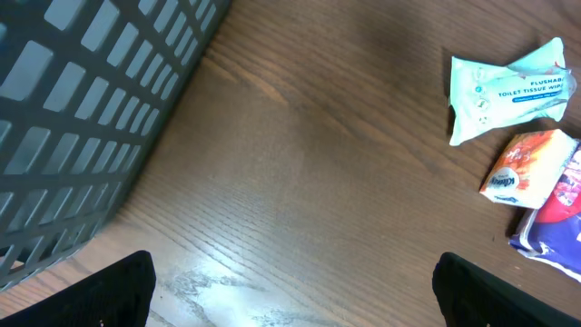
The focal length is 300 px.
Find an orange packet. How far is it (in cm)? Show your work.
Position in the image: (521, 181)
Edges: (507, 204), (552, 130)
Span in the image = sqrt((552 - 507)**2 + (204 - 130)**2) = 87 px
True span ~ 7.7 cm
Depth = focal length * true span / span in the image = 300 * 7.7 / 87 = 26.6 cm
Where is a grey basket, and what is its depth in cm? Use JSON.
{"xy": [100, 57], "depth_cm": 16.3}
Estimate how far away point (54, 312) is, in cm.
6.0
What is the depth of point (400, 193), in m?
0.31
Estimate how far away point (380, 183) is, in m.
0.31
